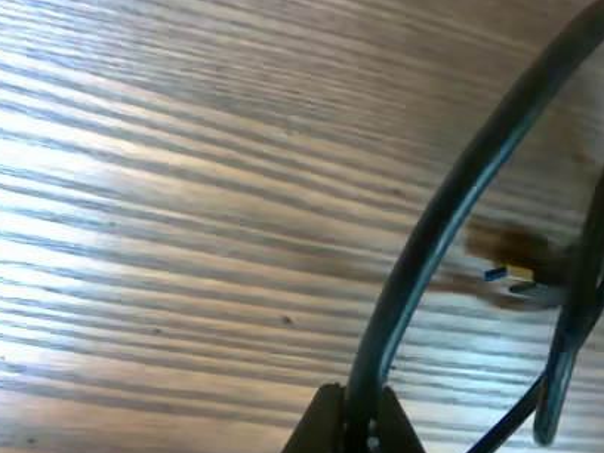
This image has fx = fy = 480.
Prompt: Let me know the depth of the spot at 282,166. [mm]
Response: Around 148 mm.

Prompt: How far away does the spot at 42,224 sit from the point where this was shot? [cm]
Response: Around 15.0 cm.

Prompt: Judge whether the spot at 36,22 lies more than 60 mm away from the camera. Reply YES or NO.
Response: YES.

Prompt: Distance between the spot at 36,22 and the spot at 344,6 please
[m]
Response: Around 0.077 m.

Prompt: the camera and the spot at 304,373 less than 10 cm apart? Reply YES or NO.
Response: NO.

